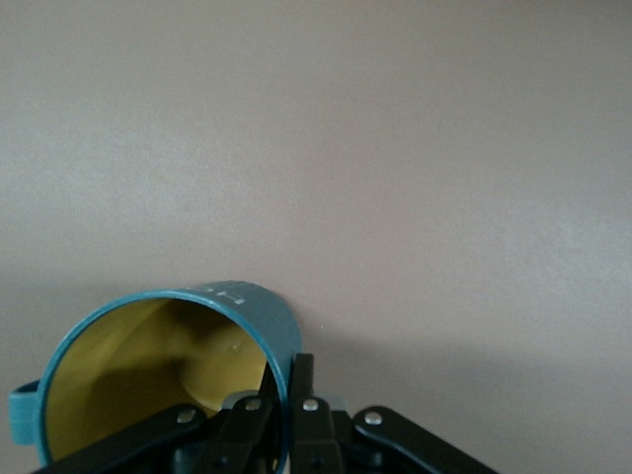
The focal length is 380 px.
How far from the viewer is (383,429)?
104mm

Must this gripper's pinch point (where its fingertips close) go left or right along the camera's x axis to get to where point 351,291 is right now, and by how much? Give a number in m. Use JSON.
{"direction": "right", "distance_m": 0.031}

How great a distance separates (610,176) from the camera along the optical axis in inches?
9.58

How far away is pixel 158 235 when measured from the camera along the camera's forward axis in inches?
9.10

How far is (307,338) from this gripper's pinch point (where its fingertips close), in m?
0.066

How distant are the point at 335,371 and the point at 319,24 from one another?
219 mm

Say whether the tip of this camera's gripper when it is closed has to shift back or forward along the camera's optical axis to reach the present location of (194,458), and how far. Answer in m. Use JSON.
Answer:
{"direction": "back", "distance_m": 0.059}

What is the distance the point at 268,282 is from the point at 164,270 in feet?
0.206

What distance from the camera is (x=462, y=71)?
245 millimetres

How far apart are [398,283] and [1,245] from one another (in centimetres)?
24.1

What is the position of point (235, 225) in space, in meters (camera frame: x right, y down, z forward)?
(-0.050, -0.008, 0.233)

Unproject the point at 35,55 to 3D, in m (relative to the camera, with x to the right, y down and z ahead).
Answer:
(-0.177, -0.114, 0.237)

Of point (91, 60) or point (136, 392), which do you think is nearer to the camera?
point (136, 392)

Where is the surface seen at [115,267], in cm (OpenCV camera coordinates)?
(-12.2, 1.7, 22.9)

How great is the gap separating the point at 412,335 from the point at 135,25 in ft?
0.854

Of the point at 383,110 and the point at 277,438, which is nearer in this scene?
the point at 277,438

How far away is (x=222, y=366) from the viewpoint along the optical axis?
0.220m

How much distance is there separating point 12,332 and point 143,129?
143 mm

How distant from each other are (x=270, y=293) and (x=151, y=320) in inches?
2.52

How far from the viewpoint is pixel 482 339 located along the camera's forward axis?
23.3 centimetres

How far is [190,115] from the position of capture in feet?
0.778

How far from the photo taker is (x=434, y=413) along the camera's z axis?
228 millimetres

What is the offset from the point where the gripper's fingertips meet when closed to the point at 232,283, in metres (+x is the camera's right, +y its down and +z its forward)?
(-0.036, -0.035, 0.046)

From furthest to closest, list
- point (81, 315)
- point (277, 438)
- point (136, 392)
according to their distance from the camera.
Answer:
point (81, 315), point (136, 392), point (277, 438)

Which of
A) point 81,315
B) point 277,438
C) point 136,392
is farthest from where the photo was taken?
point 81,315

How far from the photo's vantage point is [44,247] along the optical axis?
22.8 cm

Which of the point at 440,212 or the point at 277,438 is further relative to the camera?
the point at 440,212
